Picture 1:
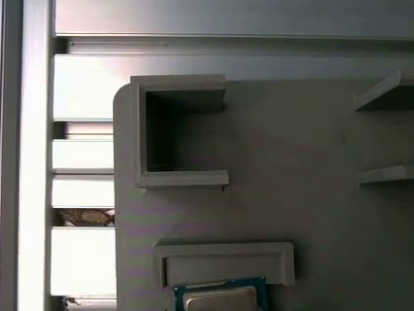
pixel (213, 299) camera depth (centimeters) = 15
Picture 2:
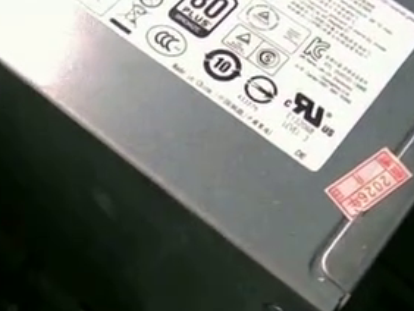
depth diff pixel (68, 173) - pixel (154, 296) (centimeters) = -3
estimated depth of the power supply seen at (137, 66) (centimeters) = 11
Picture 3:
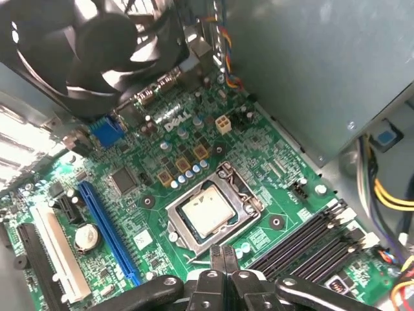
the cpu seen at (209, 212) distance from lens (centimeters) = 20
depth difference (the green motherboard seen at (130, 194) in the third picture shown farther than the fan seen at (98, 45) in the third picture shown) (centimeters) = 8
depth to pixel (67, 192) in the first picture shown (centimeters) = 18
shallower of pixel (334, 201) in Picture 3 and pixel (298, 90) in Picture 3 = pixel (298, 90) in Picture 3
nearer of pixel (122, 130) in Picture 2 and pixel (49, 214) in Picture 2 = pixel (122, 130) in Picture 2
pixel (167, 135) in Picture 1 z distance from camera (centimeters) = 17
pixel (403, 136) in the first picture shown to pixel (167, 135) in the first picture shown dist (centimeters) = 11
